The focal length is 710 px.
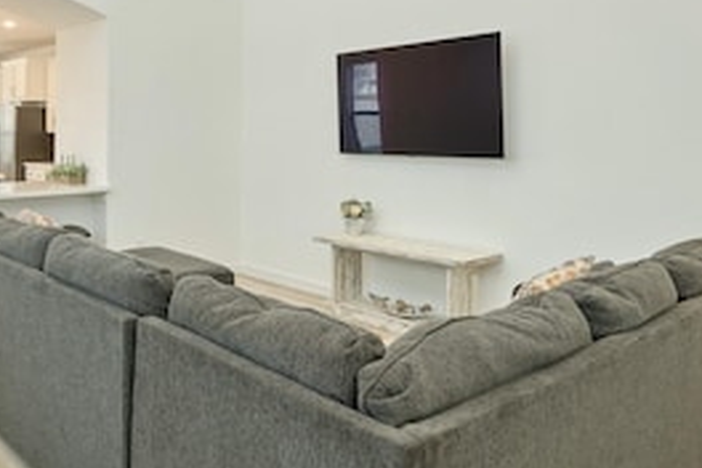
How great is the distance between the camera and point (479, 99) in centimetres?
433

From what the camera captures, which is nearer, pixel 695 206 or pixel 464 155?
pixel 695 206

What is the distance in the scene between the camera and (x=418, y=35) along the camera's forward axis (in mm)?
4664

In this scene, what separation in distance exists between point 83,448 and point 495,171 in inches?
115

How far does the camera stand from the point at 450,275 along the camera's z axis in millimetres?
4436

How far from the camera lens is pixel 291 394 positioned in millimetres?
1613

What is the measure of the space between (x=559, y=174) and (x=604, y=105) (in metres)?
0.45

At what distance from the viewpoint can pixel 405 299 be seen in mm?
5102

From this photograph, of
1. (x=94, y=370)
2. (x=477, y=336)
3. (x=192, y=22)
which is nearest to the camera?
(x=477, y=336)

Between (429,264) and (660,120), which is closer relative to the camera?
(660,120)

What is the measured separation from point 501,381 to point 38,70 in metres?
8.70

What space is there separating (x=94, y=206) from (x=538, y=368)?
14.0ft

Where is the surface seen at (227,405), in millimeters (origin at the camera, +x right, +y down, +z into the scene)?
(-306, 390, 1739)

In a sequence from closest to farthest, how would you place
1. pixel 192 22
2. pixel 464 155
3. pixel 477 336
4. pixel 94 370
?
pixel 477 336, pixel 94 370, pixel 464 155, pixel 192 22

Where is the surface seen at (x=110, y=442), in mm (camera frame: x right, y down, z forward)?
(-731, 607, 2158)

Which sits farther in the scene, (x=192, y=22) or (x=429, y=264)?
(x=192, y=22)

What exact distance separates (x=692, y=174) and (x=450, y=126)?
1.34m

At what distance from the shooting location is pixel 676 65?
3.65 metres

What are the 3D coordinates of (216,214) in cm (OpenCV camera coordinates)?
(-117, -19, 598)

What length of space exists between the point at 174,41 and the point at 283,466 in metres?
4.55

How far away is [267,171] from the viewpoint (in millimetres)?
5910

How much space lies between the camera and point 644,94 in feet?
12.4

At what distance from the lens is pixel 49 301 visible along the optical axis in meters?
2.45
